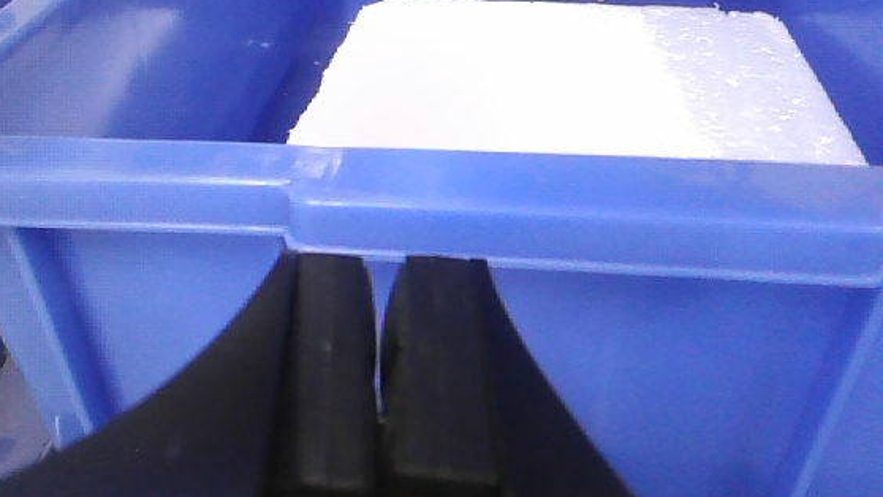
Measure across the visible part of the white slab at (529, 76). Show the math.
True span ≈ 27.2 cm
Edge pixels: (324, 69), (824, 88)
Apparent span = sqrt((824 - 324)^2 + (88 - 69)^2) = 500 px
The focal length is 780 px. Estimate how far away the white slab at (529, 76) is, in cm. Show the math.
Depth = focal length * true span / apparent span = 780 * 27.2 / 500 = 42.4 cm
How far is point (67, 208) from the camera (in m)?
0.168
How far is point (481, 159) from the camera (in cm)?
16.7
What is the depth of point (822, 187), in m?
0.155
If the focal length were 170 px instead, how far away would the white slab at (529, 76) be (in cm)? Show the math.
Depth = focal length * true span / apparent span = 170 * 27.2 / 500 = 9.2 cm
